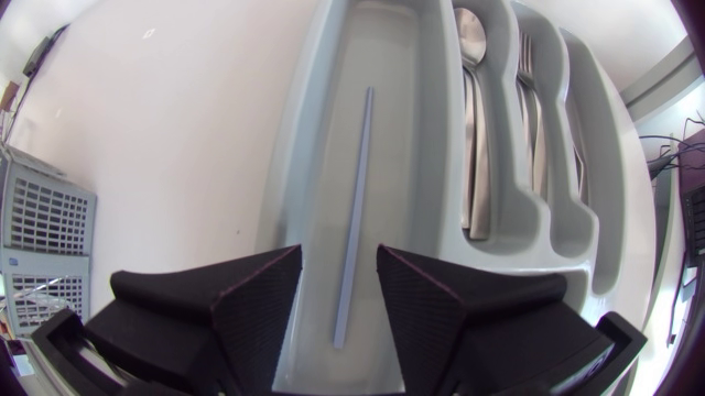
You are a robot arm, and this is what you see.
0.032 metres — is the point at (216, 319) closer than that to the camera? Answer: no
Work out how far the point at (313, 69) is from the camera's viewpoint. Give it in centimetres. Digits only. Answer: 12.4
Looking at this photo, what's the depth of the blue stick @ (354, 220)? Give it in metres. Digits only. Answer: 0.154
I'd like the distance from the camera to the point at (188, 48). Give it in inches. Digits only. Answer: 7.7
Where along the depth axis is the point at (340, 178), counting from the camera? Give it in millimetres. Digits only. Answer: 161
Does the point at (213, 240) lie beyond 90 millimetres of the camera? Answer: yes
